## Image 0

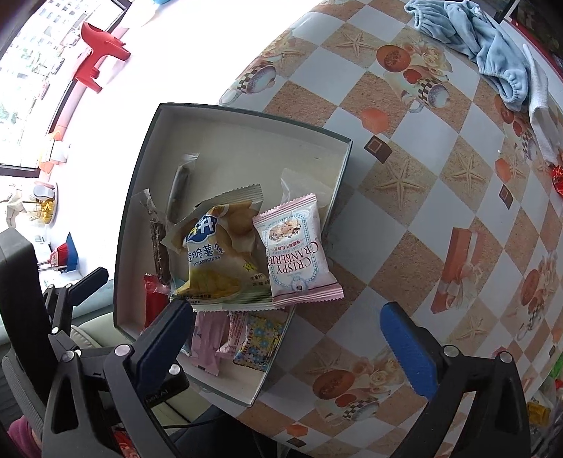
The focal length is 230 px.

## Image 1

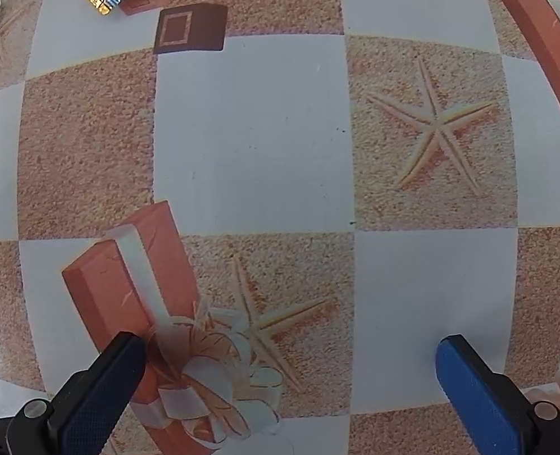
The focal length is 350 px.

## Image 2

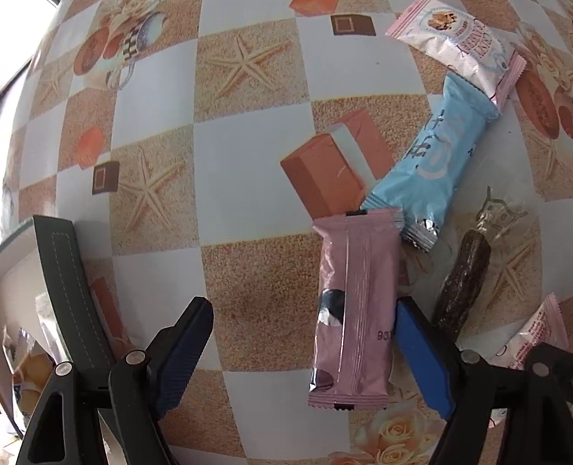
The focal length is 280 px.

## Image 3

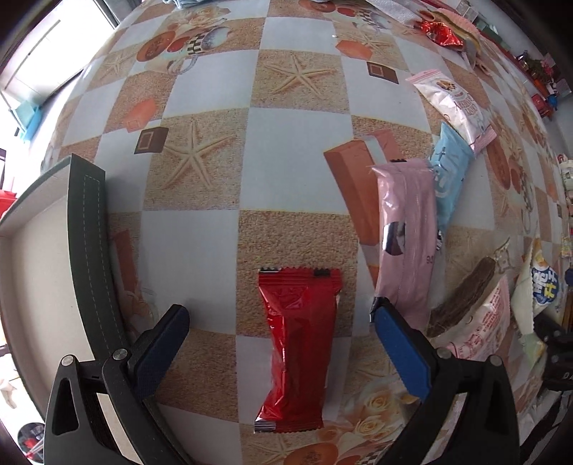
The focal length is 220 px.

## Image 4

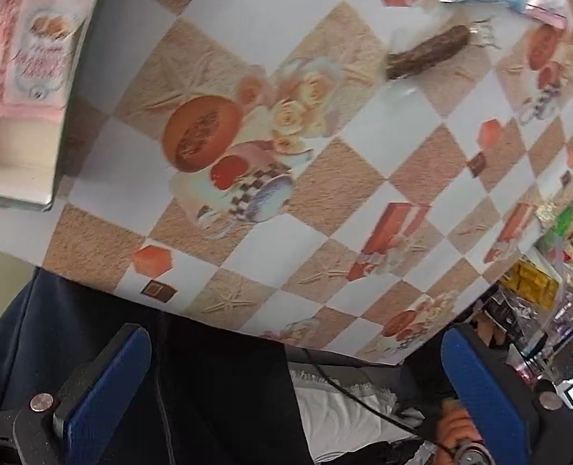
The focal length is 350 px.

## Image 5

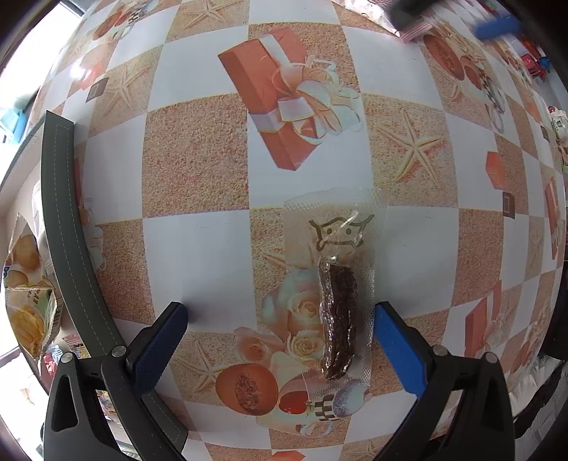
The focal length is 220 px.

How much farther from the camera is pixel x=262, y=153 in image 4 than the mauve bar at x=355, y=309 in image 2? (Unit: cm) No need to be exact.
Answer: 12
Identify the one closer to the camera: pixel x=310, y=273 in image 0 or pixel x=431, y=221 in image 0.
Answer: pixel x=310, y=273 in image 0
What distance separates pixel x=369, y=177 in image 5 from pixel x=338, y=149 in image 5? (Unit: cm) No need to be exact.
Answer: 2
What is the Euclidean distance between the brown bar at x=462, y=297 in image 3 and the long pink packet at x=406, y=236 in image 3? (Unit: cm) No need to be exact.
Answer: 6
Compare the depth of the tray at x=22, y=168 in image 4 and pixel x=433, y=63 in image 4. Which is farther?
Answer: pixel x=433, y=63 in image 4
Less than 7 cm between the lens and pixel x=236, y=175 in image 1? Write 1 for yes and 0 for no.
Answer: 0
